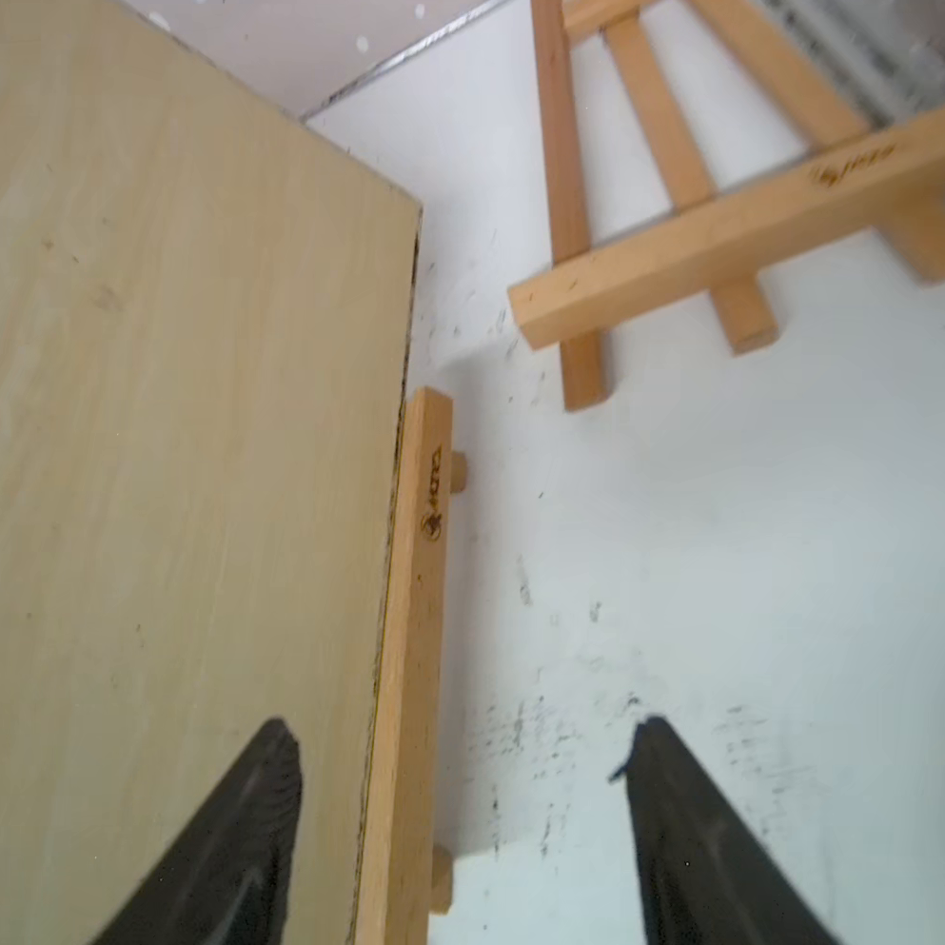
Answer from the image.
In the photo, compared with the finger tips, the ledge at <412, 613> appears higher.
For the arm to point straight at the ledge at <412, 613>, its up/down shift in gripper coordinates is 0.093 m down.
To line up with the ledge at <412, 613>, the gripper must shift left.
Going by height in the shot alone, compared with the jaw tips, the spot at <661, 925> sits lower.
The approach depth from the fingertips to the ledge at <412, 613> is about 0.119 m.
